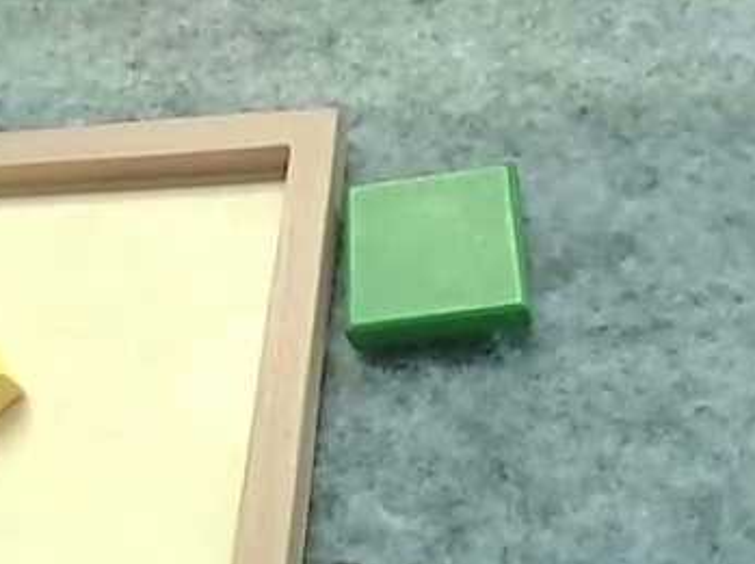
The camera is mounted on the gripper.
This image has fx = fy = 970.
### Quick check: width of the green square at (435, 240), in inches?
1.3 in

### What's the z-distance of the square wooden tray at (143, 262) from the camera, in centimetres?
20.7 cm

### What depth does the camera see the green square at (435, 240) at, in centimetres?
18.7 cm

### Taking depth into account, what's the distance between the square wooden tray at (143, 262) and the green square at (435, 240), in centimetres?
6.5 cm

